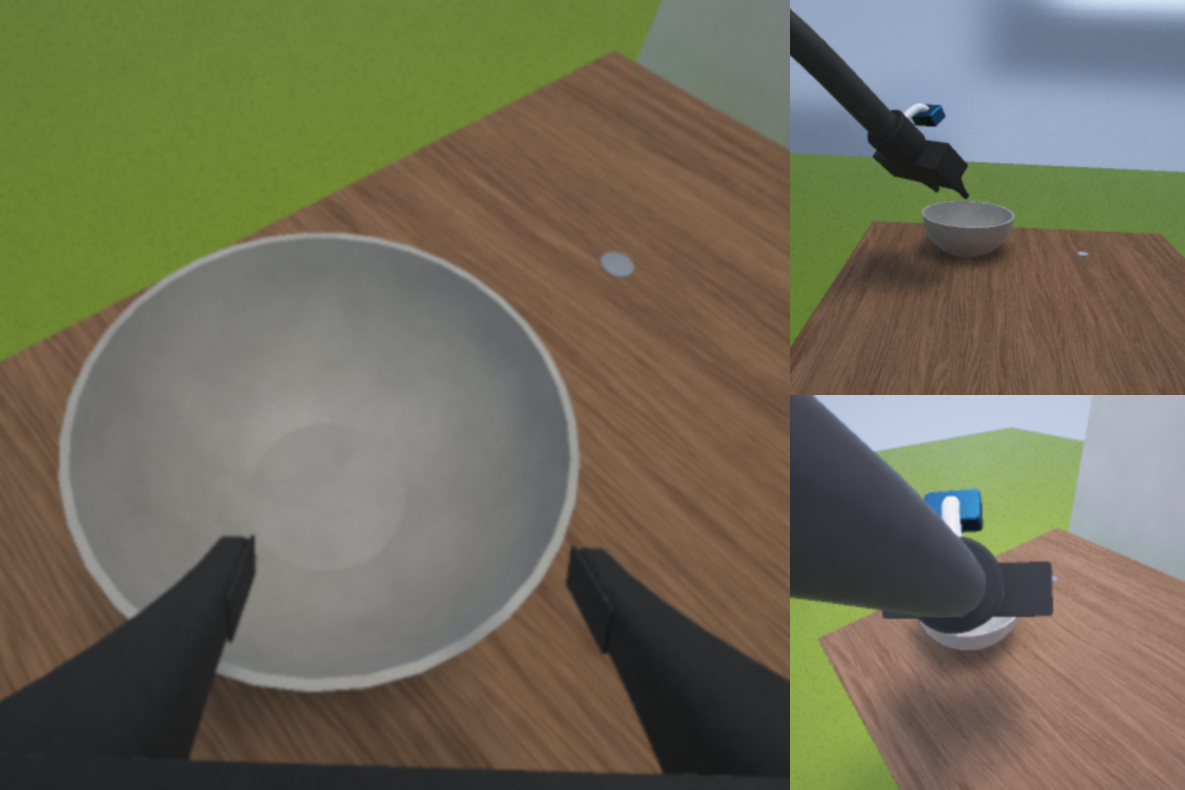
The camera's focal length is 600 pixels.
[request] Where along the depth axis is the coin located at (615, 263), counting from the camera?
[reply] In camera coordinates, the coin located at (615, 263) has a depth of 36.5 cm.
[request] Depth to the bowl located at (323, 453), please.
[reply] Along the camera's viewing axis, the bowl located at (323, 453) is 27.6 cm out.
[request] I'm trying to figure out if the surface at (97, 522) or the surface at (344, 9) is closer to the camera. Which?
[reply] The surface at (97, 522) and the surface at (344, 9) differ in depth, and the closer of them is the surface at (97, 522).
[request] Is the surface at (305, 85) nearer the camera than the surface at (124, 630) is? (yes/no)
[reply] No.
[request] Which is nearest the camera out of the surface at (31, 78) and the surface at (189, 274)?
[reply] Of the surface at (31, 78) and the surface at (189, 274), nearest the camera position is the surface at (189, 274).
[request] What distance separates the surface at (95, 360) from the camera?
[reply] From where the picture was taken, the surface at (95, 360) is about 20.8 cm away.
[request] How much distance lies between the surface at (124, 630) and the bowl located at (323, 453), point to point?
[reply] The Euclidean distance from the surface at (124, 630) to the bowl located at (323, 453) measures 18.9 cm.
